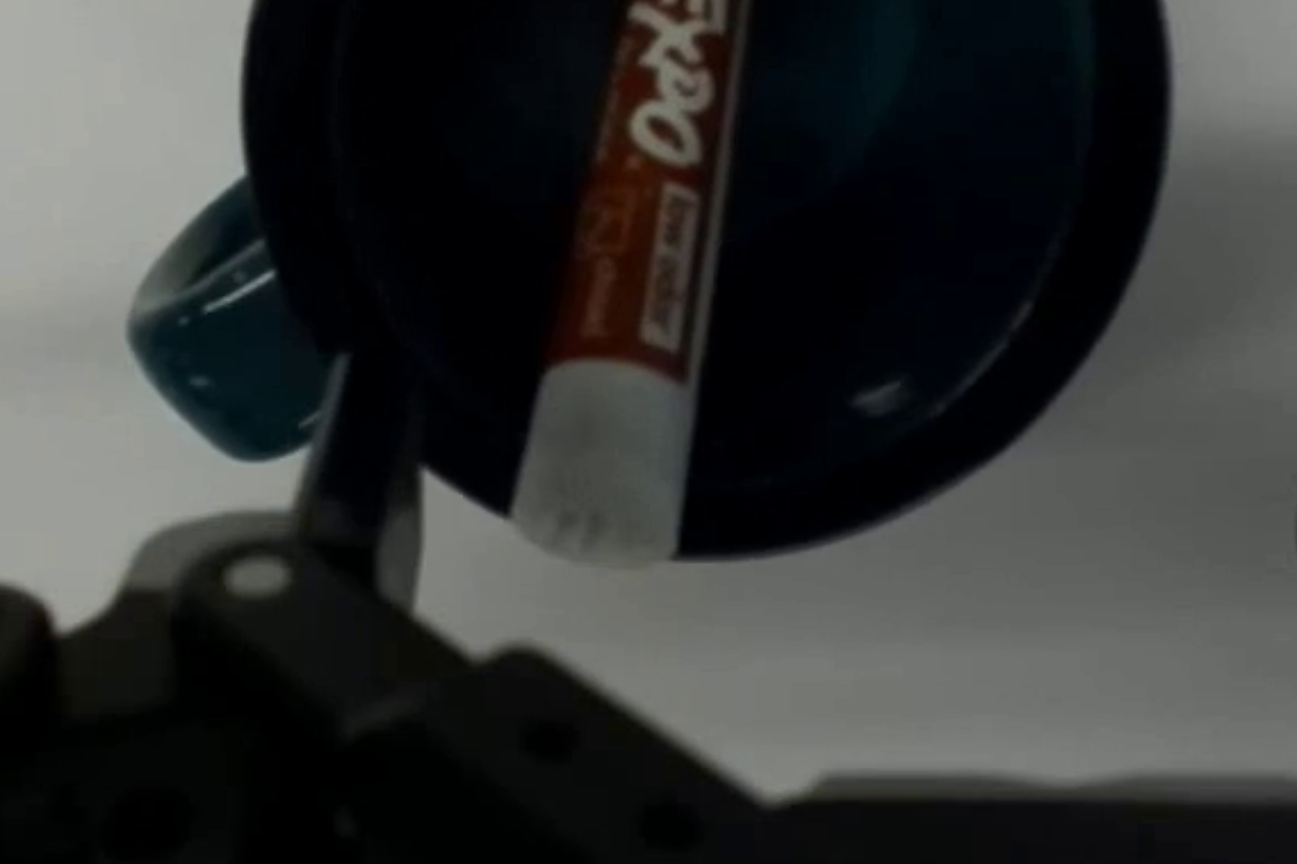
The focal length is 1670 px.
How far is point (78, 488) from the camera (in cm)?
29.6
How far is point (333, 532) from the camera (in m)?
0.124
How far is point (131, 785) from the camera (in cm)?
11.3
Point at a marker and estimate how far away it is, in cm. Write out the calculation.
Location: (655, 165)
Edge pixels: (581, 199), (716, 220)
Apparent size = sqrt((716 - 581)**2 + (220 - 199)**2) = 137 px
Physical size ~ 1.6 cm
Depth = focal length * physical size / apparent size = 1670 * 1.6 / 137 = 19.5 cm
